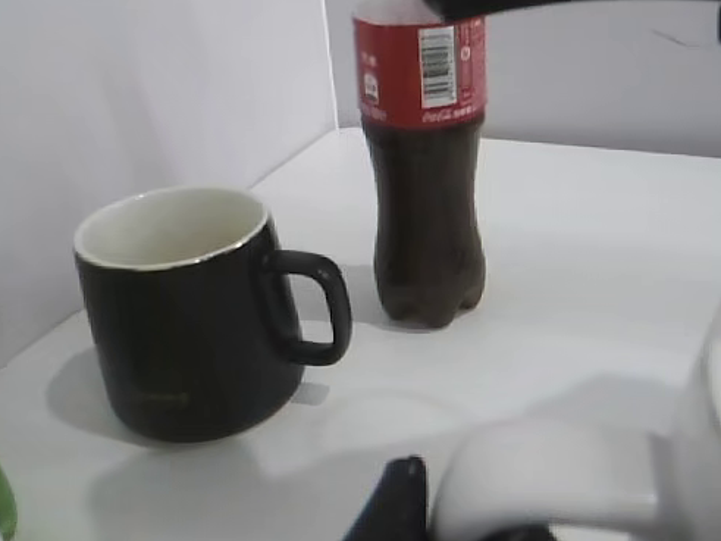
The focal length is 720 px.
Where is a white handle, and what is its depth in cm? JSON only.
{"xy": [526, 472], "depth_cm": 8.9}
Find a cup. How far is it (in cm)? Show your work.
Pixel: (184, 266)
Edges: (95, 338), (341, 275)
Apparent size = sqrt((341 - 95)^2 + (338 - 275)^2) = 254 px
Physical size ≈ 10.6 cm
Distance = focal length * physical size / apparent size = 720 * 10.6 / 254 = 30.0 cm
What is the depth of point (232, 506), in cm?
29.1
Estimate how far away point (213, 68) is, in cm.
50.4
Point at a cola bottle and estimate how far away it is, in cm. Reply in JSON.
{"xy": [422, 65], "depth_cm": 31.7}
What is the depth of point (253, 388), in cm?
32.2
